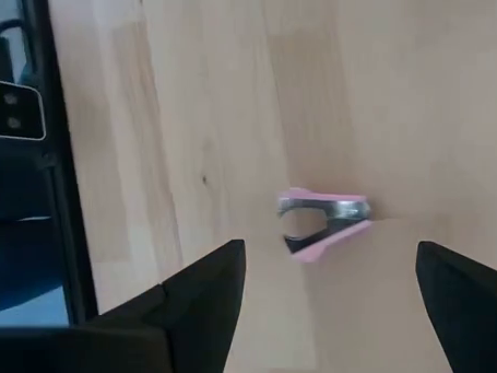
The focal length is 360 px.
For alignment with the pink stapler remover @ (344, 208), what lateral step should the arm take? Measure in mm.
16 right
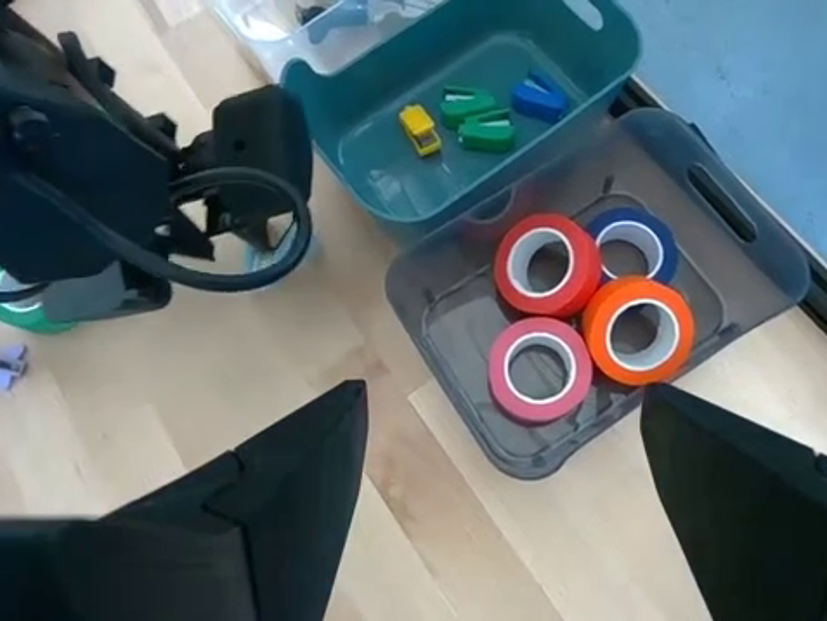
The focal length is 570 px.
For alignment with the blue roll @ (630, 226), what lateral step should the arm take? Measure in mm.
99 right
